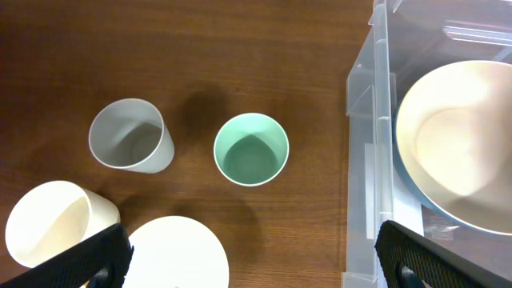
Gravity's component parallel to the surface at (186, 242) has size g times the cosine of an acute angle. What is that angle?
43°
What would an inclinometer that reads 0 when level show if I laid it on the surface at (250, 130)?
86°
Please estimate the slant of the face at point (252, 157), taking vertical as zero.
80°
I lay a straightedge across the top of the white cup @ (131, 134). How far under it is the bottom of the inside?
0.079 meters
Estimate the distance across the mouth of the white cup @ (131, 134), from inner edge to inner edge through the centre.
0.072 meters
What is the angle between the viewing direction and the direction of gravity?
18°
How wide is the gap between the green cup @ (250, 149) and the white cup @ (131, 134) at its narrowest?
0.049 meters
